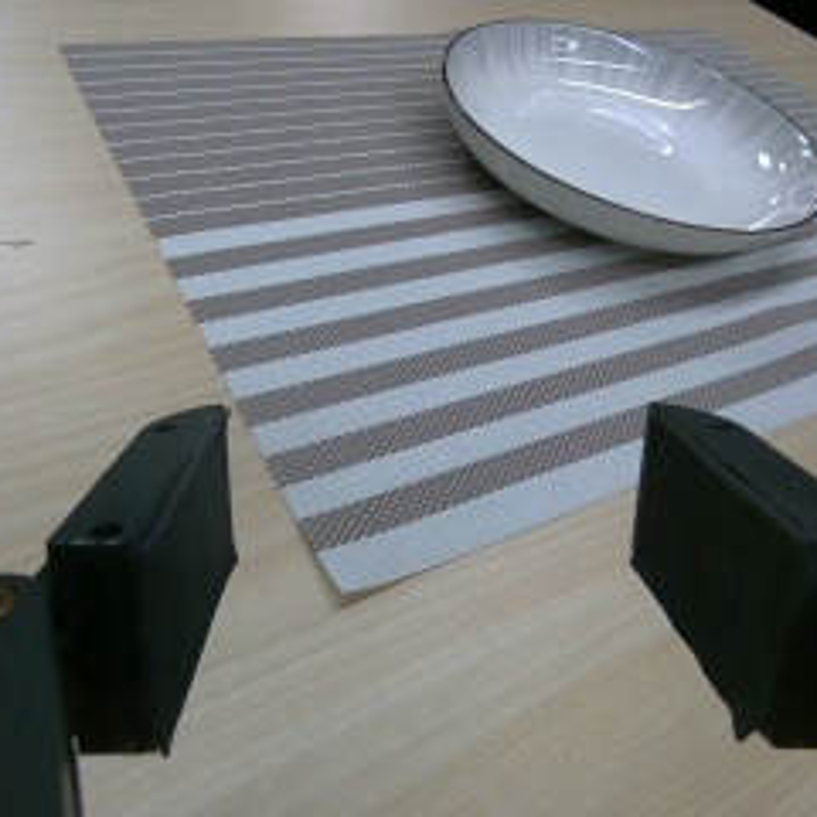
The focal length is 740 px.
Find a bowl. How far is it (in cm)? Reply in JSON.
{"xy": [607, 127], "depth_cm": 37.9}
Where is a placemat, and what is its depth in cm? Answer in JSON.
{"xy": [454, 342], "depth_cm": 25.5}
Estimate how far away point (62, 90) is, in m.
0.316
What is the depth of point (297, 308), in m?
0.252
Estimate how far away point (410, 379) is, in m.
0.240
